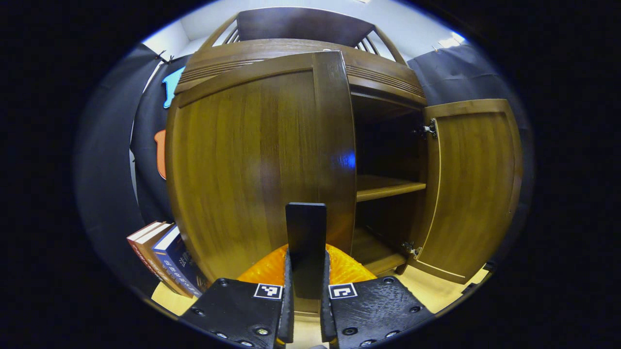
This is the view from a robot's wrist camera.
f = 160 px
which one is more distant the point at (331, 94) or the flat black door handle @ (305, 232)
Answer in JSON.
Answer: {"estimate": "point at (331, 94)"}
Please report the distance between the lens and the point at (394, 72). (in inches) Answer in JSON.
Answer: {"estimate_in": 10}
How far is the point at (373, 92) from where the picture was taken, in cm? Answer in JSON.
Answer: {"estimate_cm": 25}
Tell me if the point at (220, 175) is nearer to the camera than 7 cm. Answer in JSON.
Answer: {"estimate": false}
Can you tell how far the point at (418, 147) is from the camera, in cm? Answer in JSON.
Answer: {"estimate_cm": 32}
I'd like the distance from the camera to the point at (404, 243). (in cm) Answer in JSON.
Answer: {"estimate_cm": 36}
